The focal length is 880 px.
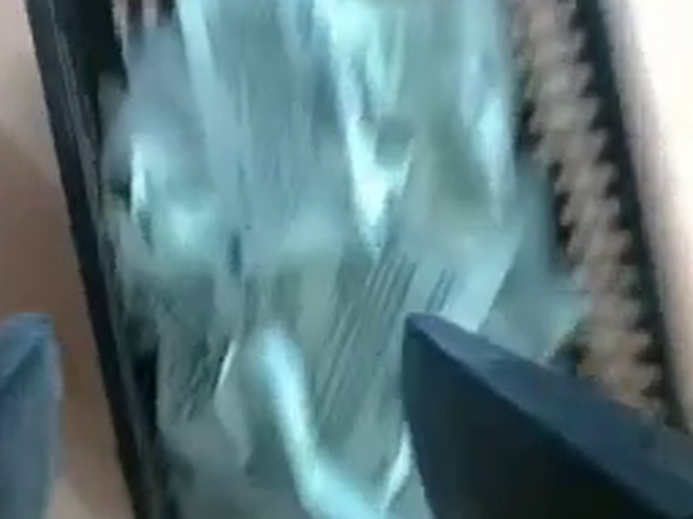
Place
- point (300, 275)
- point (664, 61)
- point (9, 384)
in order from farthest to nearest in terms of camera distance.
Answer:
point (664, 61) → point (300, 275) → point (9, 384)

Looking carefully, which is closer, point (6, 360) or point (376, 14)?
point (6, 360)

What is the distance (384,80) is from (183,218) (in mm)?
44

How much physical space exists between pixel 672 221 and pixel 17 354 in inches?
7.78

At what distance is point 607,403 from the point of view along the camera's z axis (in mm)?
90

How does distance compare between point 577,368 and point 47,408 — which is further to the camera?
point 577,368

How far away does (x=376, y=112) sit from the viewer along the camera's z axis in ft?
0.530

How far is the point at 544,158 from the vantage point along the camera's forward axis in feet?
0.589

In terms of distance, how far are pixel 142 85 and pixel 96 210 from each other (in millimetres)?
23

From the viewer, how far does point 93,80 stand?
149mm

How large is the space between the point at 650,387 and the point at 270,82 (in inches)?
3.98

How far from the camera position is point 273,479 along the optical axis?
16.9 cm

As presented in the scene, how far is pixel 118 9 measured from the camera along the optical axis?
0.487 ft

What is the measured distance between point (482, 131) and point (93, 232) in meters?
0.074

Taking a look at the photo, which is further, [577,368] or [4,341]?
[577,368]

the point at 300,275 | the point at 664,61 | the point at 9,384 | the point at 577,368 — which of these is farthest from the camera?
the point at 664,61

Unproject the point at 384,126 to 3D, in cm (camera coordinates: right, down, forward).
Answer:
(0.6, -2.4, 16.2)

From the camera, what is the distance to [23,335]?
0.315 ft

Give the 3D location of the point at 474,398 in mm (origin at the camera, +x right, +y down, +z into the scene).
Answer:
(12, 13, 92)

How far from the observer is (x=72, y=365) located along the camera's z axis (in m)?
0.198

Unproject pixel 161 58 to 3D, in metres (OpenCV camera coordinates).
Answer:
(-0.032, -0.035, 0.150)

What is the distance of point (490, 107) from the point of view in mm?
172

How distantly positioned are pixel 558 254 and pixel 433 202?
0.105 ft
